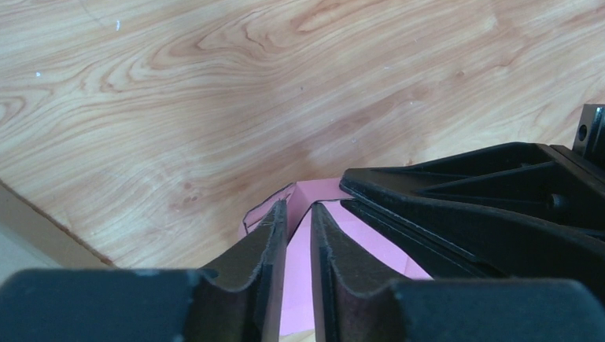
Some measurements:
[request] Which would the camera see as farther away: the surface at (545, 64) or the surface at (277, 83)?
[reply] the surface at (545, 64)
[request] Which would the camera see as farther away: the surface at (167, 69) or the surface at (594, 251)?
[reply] the surface at (167, 69)
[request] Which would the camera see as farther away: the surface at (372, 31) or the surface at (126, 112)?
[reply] the surface at (372, 31)
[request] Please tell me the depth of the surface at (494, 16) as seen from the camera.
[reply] 344 mm
